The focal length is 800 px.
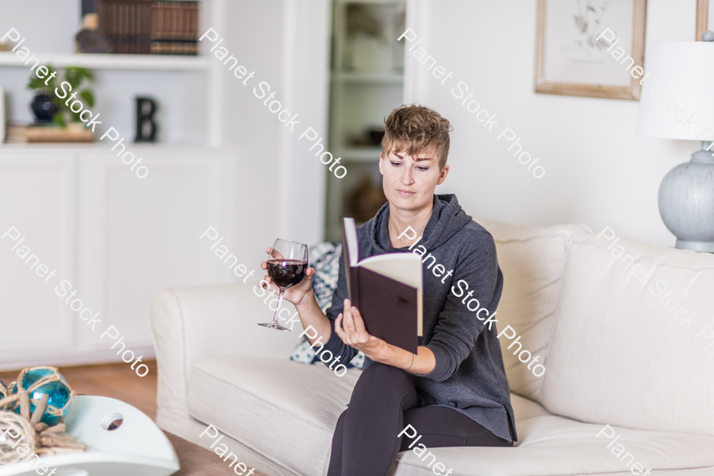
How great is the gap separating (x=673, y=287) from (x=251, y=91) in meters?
2.50

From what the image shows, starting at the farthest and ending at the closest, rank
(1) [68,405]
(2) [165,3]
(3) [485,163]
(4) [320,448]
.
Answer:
1. (2) [165,3]
2. (3) [485,163]
3. (4) [320,448]
4. (1) [68,405]

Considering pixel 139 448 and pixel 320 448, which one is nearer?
pixel 139 448

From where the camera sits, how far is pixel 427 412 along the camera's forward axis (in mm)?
1686

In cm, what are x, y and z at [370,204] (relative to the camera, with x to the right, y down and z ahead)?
(7, -19, 458)

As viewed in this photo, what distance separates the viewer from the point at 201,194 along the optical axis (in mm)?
3840

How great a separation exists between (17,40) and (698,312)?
3190mm

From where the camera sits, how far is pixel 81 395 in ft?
5.65

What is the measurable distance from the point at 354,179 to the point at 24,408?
125 inches

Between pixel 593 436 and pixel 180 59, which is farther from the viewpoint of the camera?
pixel 180 59

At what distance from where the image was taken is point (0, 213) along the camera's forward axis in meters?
3.36

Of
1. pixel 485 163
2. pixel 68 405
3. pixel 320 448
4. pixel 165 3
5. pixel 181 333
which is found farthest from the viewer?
pixel 165 3

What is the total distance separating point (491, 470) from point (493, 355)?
0.40 metres

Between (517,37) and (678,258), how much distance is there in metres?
1.23

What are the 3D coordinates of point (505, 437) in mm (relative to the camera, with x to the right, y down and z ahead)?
(320, 429, 1721)

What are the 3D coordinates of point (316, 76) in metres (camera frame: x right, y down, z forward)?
(-0.20, -0.78, 3.87)

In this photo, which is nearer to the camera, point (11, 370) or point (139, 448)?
point (139, 448)

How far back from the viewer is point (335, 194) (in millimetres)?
4441

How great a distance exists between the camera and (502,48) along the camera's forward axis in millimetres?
2896

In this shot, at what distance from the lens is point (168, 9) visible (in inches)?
152

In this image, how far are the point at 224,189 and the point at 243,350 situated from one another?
155cm

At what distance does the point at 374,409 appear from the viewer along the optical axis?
158 centimetres

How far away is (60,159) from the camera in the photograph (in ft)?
11.4
